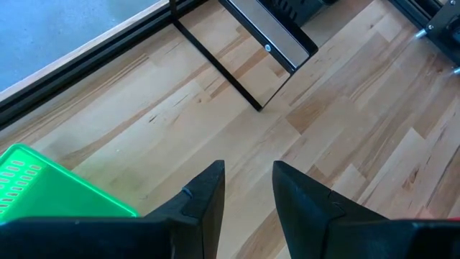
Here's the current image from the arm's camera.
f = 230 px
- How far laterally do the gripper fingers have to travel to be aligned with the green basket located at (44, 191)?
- left by 24.1 cm
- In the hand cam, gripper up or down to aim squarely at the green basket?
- down
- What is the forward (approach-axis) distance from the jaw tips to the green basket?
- 14.3 cm
